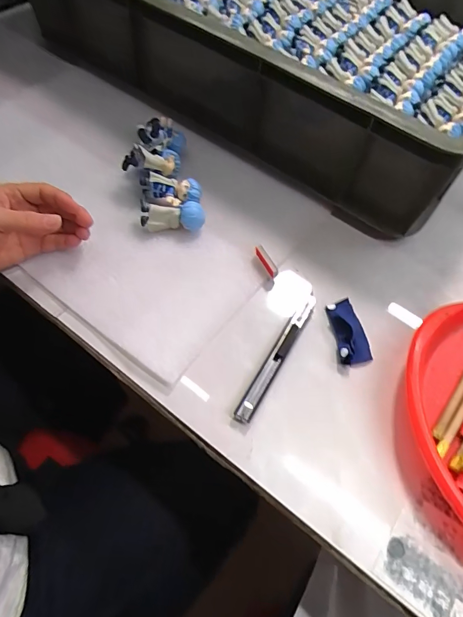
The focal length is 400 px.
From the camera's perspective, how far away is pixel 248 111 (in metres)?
0.488

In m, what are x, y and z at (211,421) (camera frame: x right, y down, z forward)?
(-0.016, 0.090, 0.322)

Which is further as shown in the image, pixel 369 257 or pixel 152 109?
pixel 152 109

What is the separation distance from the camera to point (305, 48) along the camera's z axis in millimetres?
523

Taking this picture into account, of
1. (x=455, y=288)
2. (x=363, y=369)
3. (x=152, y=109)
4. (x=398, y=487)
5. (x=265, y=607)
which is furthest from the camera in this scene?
(x=265, y=607)

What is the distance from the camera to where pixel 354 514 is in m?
0.298

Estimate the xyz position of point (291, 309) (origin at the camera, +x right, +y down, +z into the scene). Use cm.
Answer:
(5.6, 0.1, 37.6)

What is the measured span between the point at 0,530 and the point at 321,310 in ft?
1.184

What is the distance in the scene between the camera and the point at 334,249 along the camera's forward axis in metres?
0.416

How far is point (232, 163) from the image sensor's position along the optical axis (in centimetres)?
47.7

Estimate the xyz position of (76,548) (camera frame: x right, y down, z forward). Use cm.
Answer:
(-15.4, 23.9, 40.2)

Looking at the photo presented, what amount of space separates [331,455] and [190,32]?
41.7cm

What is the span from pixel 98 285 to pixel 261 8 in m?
0.477

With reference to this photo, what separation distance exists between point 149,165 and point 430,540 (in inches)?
16.24

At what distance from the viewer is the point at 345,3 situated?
59.0cm

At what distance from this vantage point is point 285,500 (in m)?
0.299

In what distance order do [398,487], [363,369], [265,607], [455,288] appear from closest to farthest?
[398,487]
[363,369]
[455,288]
[265,607]

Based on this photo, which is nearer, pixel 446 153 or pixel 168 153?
pixel 446 153

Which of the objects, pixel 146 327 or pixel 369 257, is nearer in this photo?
pixel 146 327

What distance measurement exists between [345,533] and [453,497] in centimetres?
8.3

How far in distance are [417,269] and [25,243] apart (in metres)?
0.389

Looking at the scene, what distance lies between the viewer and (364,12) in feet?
1.884

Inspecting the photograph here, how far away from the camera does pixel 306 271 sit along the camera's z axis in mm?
405
